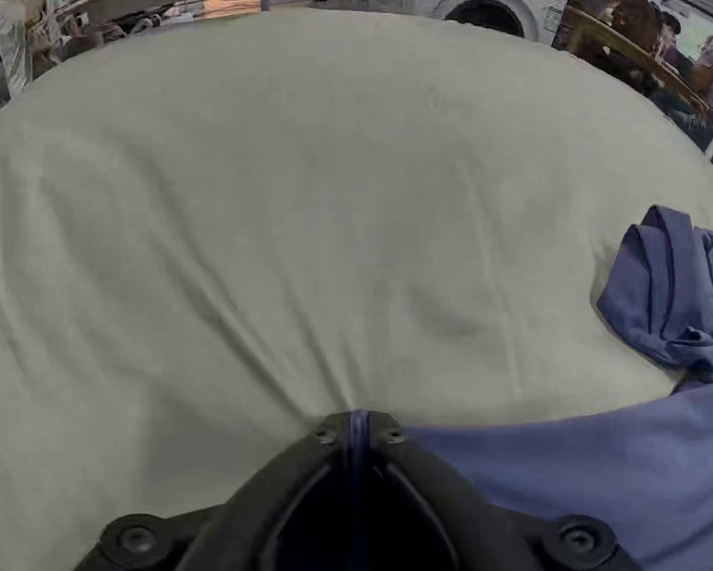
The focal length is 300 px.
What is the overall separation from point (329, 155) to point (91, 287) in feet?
0.468

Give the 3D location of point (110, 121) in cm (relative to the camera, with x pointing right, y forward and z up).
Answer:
(-21.9, 18.7, 14.6)

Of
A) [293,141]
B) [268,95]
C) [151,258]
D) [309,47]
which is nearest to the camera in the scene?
[151,258]

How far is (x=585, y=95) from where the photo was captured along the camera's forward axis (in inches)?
13.19

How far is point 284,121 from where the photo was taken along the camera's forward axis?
18.2 cm

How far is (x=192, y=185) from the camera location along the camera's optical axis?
0.144 meters

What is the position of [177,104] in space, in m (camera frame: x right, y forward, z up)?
(-0.150, 0.198, 0.152)

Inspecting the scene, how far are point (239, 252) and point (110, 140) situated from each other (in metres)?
0.179

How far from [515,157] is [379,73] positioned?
15.5 centimetres

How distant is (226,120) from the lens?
18.0cm

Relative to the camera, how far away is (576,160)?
7.86 inches

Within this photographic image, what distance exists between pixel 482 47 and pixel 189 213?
1.758 feet

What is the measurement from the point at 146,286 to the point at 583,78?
771 millimetres

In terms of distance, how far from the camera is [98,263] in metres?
0.114

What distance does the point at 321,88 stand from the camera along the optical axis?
215 millimetres

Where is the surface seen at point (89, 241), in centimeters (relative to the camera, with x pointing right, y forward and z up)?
(-14.1, 12.0, 2.3)

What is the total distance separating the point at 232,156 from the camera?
0.158m

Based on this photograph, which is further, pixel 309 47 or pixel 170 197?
pixel 309 47

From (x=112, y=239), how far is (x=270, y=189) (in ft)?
0.289

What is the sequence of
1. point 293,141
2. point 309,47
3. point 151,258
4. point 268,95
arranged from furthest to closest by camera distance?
point 309,47 > point 268,95 > point 293,141 > point 151,258

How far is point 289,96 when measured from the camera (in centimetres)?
20.4

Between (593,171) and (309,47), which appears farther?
(309,47)

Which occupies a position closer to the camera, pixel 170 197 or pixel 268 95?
pixel 170 197
